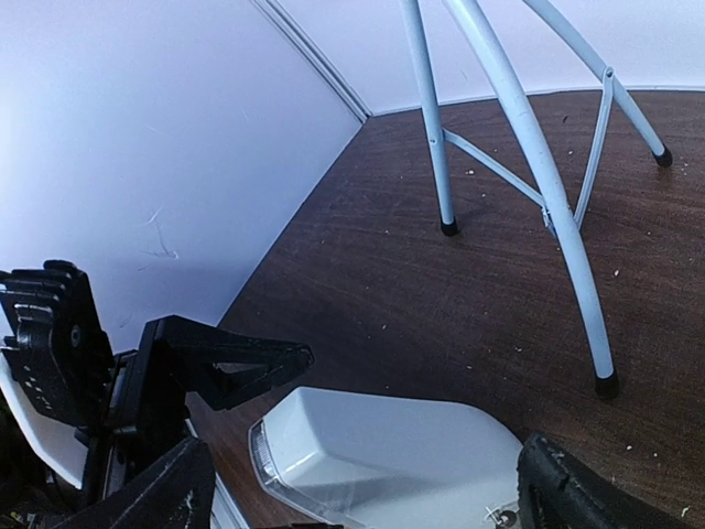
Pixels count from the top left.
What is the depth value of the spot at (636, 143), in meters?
0.328 meters
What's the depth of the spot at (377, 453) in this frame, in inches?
5.7 inches
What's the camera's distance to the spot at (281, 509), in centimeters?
34.1 centimeters
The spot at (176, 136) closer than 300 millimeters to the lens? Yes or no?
no
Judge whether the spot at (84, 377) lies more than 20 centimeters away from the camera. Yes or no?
no
